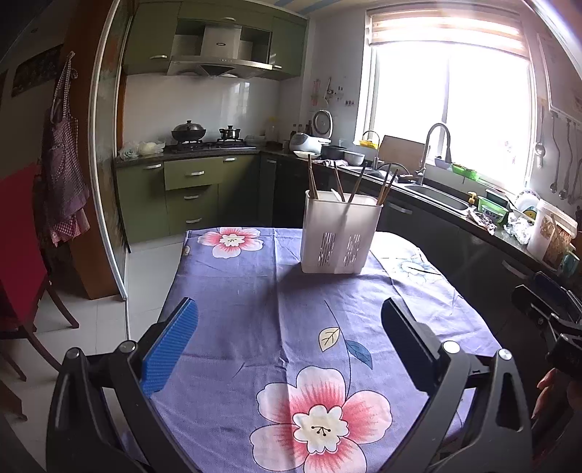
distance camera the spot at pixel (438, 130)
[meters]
1.19 meters, roughly.
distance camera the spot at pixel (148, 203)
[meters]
1.55 meters, roughly.
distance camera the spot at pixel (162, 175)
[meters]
1.52 meters, roughly.
